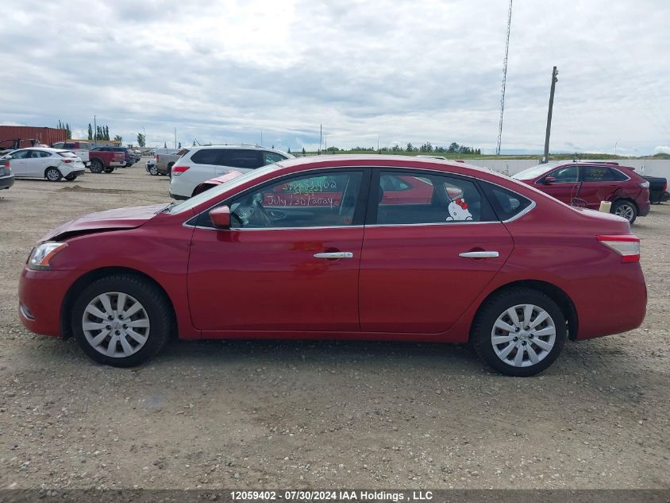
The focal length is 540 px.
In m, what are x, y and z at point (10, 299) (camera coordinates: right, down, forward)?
(-3.43, 0.51, 5.74)

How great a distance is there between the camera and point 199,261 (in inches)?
160

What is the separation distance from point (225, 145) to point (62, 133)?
55814mm

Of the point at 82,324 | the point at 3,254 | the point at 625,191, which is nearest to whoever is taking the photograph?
the point at 82,324

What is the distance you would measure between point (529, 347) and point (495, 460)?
130 cm

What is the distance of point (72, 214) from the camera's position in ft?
43.6

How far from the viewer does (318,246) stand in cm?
403

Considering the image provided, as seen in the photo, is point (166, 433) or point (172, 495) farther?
point (166, 433)

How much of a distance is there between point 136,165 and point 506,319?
53.9 m

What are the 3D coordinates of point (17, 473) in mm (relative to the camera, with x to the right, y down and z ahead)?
(-1656, 1156, 2837)

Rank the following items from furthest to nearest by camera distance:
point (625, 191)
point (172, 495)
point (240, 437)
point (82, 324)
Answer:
1. point (625, 191)
2. point (82, 324)
3. point (240, 437)
4. point (172, 495)

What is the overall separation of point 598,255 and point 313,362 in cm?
236

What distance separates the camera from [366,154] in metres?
4.61

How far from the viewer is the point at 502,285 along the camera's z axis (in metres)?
4.12

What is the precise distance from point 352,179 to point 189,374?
1.94 metres

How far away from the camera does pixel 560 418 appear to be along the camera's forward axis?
11.9 ft

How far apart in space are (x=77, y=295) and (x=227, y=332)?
118cm

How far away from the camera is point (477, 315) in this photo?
4.19 m

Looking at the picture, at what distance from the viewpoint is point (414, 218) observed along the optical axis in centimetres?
419

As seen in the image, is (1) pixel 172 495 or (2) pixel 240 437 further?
(2) pixel 240 437

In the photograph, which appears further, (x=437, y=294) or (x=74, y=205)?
(x=74, y=205)

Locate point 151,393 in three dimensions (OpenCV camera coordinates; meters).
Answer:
(-1.28, 0.99, 3.77)

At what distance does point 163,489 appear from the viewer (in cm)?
275
